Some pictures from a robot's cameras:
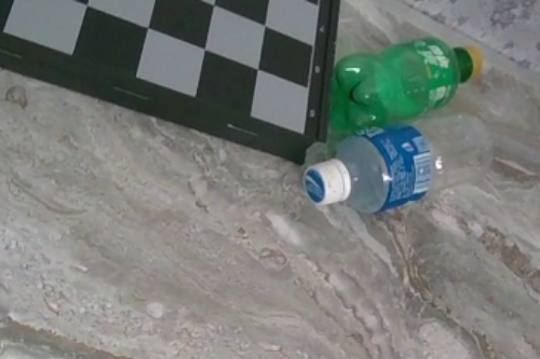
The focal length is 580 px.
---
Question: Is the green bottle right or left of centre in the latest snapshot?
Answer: right

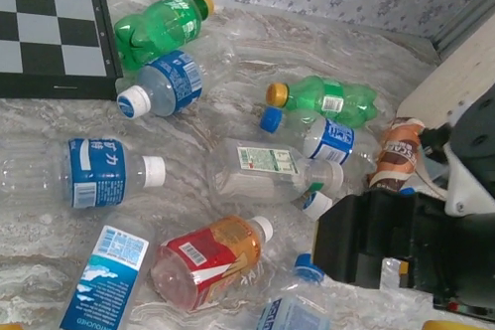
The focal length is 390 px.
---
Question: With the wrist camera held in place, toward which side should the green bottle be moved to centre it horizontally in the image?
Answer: right

